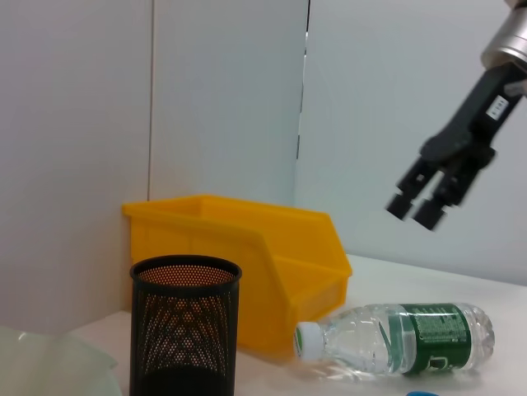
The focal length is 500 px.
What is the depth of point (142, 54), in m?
0.54
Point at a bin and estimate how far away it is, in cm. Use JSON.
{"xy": [248, 256], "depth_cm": 45.8}
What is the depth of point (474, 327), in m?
0.45
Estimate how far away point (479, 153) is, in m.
0.42
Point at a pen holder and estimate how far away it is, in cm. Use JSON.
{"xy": [185, 331], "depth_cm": 34.6}
